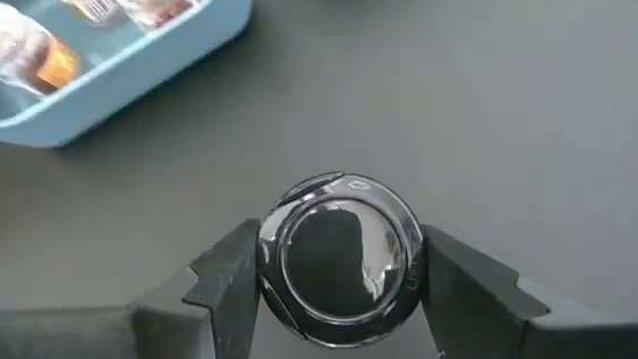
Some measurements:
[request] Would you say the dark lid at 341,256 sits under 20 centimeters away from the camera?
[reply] Yes.
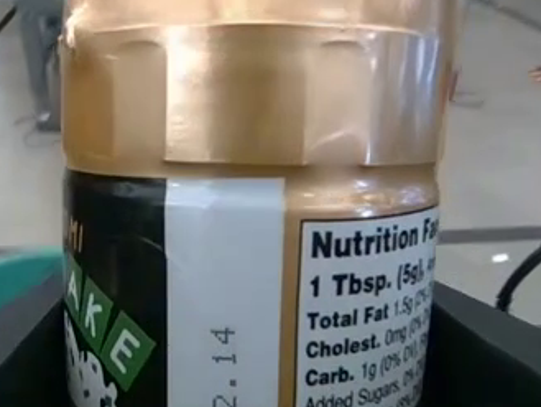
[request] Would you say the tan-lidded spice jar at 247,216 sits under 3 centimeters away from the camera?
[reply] No.
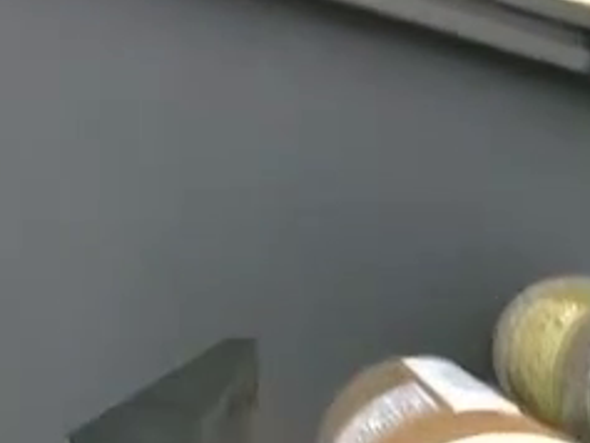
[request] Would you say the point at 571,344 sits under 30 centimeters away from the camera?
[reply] Yes.
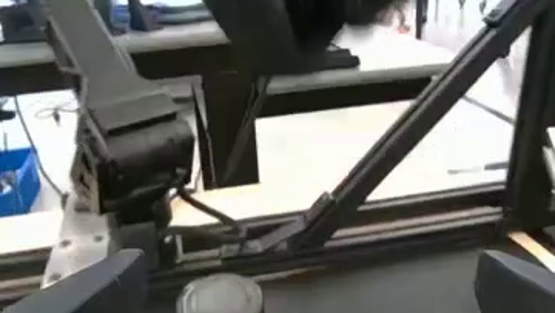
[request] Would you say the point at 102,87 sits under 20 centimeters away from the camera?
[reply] No.
